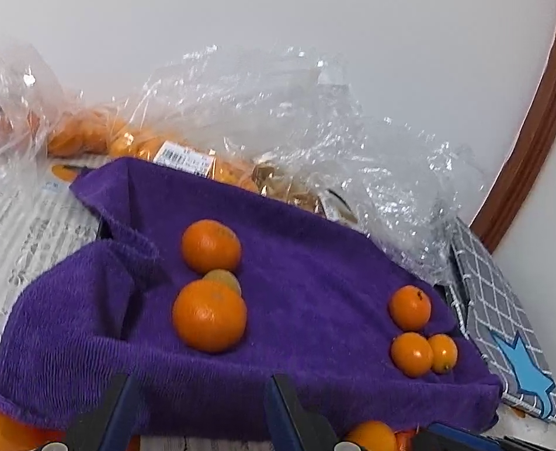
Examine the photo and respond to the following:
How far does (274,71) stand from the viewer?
393mm

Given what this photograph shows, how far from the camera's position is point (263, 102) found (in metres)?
0.426

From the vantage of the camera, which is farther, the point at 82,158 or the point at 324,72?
the point at 324,72

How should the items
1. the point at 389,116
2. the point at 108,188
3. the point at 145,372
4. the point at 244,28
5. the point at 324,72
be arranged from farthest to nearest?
the point at 389,116 > the point at 324,72 > the point at 244,28 > the point at 108,188 > the point at 145,372

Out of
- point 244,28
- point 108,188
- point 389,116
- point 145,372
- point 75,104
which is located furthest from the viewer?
point 389,116

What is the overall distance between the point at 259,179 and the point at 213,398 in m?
0.305

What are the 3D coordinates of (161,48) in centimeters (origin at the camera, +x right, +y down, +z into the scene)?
(-13.1, -22.9, 39.7)

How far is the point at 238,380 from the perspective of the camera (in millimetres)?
137

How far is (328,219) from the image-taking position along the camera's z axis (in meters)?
0.408

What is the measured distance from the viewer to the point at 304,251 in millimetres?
354

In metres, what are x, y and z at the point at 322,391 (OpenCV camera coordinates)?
(0.024, 0.077, 0.157)

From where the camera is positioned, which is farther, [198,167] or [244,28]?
[244,28]

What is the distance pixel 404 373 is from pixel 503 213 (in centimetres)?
60.4

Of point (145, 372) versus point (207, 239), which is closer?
point (145, 372)

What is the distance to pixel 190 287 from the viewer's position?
18.2 centimetres

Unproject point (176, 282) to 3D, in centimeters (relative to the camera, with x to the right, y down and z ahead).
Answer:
(-6.5, 3.6, 22.0)

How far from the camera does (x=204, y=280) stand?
18.9 cm

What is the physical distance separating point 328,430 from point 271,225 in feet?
0.864

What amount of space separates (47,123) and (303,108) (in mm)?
299

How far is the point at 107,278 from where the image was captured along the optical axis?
157 mm

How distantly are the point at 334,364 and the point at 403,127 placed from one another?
0.930 feet

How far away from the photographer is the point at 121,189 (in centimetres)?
22.4

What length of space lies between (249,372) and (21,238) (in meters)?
0.169
